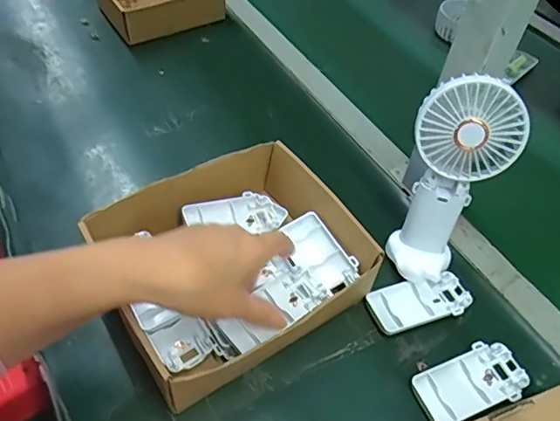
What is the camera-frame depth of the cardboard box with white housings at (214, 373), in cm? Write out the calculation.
Opposite edges: (122, 321), (342, 202)
Physical size parallel to the image plane ≈ 23.1 cm
Apparent size = √((342 − 122)² + (321 − 202)²) = 250 px
Focal length ≈ 500 px
Distance = focal length × physical size / apparent size = 500 × 23.1 / 250 = 46.2 cm
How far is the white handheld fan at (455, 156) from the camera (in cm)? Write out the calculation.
Opposite edges: (502, 81), (388, 256)
Physical size parallel to the image plane ≈ 18.7 cm
Apparent size = √((502 − 388)² + (256 − 81)²) = 209 px
Distance = focal length × physical size / apparent size = 500 × 18.7 / 209 = 44.7 cm
